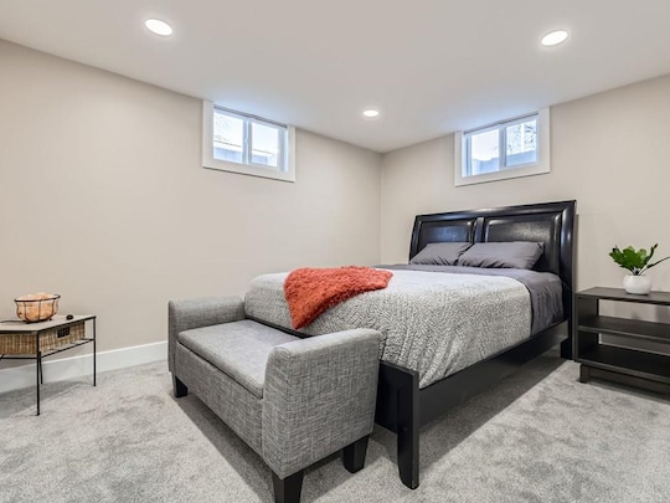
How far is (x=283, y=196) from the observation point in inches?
153

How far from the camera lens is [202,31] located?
7.50 feet

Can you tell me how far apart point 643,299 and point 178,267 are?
3643mm

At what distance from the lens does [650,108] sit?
8.61ft

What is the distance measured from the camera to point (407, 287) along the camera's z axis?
1.68m

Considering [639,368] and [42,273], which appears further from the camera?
[42,273]

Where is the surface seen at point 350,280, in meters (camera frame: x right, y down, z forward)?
(0.09, 0.16, 1.84)

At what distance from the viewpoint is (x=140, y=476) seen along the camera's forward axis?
1.51 metres

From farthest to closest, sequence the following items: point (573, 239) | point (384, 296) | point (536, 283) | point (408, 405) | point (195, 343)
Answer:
point (573, 239)
point (536, 283)
point (195, 343)
point (384, 296)
point (408, 405)

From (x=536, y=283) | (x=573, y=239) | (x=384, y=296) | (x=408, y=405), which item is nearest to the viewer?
(x=408, y=405)

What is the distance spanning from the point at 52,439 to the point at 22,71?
247 cm

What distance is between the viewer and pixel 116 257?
9.48 feet

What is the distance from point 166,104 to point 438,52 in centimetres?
237

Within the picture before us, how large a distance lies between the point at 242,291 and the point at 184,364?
1.48 meters

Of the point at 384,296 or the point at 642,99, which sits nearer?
the point at 384,296

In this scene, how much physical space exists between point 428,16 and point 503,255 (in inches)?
79.1

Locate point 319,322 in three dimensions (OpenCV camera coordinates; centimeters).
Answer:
(-8, 40, 190)

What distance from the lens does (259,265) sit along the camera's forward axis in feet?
12.1

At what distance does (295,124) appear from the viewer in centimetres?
389

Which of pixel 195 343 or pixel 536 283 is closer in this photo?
pixel 195 343

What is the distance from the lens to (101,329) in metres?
2.82

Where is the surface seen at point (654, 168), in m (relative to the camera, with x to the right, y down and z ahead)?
(2.61, -0.68, 2.60)

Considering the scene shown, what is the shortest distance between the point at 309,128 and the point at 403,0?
7.19ft
